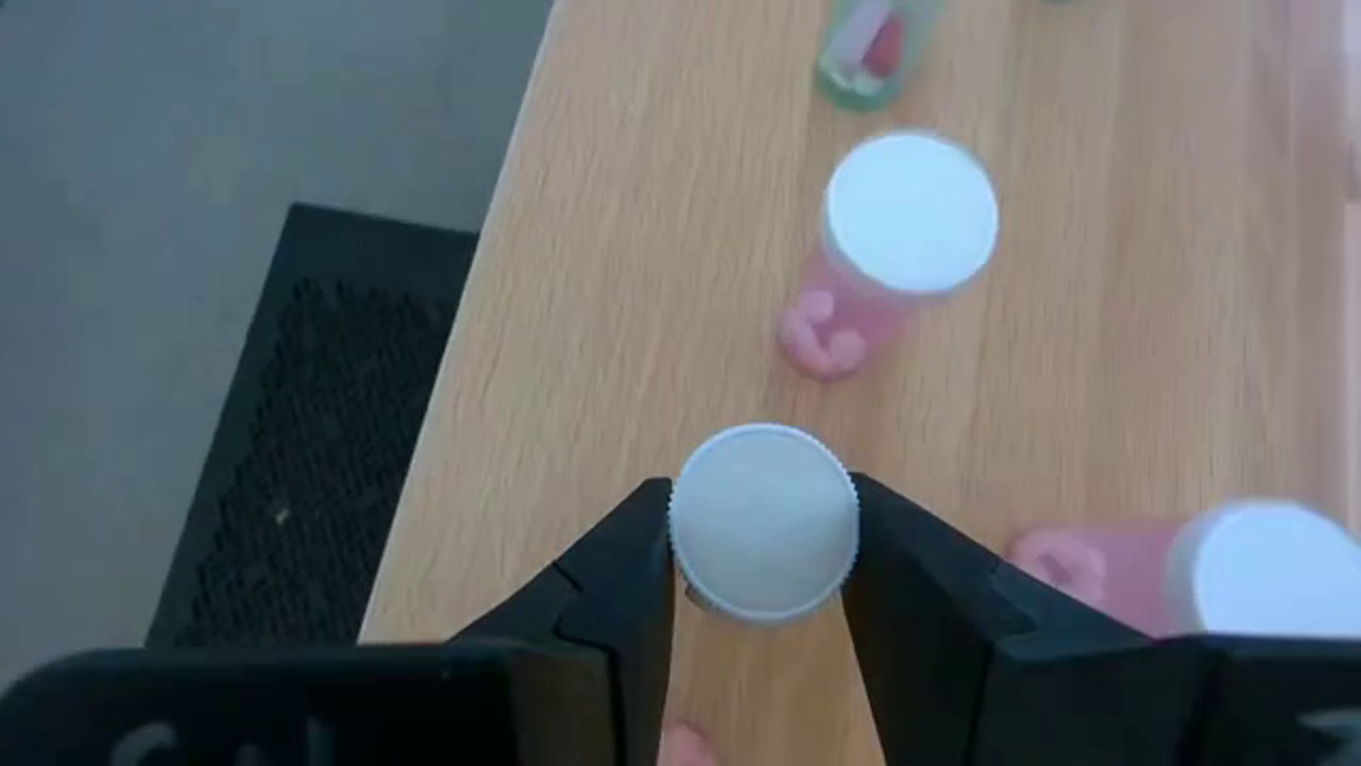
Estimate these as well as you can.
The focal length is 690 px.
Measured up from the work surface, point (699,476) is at 6.3 cm.
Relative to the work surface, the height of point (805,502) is 6.4 cm.
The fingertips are 4.4 cm off the work surface.
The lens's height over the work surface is 15.5 cm.
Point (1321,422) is 0.0 cm above the work surface.
